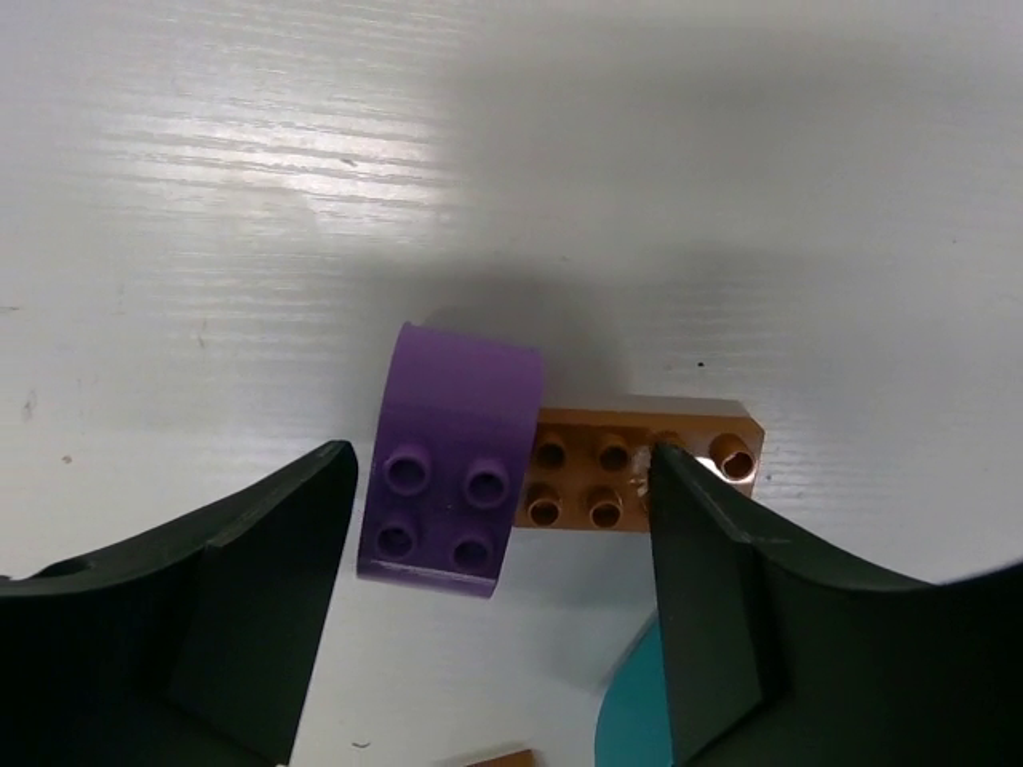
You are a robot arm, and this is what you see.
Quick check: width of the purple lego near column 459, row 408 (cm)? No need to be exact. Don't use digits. Three centimetres
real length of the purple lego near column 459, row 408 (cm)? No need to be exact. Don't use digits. Six centimetres
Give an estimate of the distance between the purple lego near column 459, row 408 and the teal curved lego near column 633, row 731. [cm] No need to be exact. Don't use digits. Eleven centimetres
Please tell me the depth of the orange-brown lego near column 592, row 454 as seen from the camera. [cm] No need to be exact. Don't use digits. Sixteen centimetres
